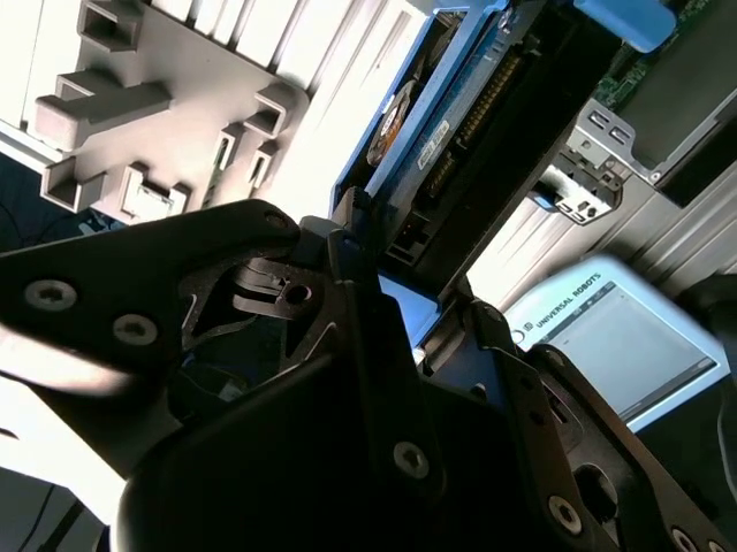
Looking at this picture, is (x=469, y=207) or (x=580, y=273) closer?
(x=469, y=207)

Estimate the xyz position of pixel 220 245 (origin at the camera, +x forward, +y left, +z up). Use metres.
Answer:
(0.092, 0.030, 0.006)

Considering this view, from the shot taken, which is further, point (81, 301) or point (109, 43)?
point (109, 43)

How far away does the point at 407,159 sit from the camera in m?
0.149

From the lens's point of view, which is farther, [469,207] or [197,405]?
[469,207]

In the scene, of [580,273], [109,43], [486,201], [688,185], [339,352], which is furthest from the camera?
[580,273]

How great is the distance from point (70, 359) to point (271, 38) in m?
0.400

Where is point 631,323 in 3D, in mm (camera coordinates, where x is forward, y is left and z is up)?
(467, -273, -52)

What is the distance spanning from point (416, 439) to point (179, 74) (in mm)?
438

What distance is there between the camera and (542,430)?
85 mm

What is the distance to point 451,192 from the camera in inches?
4.96

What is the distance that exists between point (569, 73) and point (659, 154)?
0.191 m

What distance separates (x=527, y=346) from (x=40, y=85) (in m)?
0.554

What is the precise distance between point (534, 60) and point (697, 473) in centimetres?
202.5

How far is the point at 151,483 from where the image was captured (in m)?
0.055

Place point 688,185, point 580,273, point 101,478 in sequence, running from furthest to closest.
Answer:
point 580,273 → point 688,185 → point 101,478

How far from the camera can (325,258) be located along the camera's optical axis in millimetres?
114

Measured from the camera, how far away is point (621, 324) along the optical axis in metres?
0.468

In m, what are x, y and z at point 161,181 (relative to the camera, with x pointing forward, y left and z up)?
(0.464, 0.209, 0.094)

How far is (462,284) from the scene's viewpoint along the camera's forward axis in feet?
0.459

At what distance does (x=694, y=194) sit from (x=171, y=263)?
0.924ft

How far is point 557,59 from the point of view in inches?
4.40

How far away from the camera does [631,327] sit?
468 mm
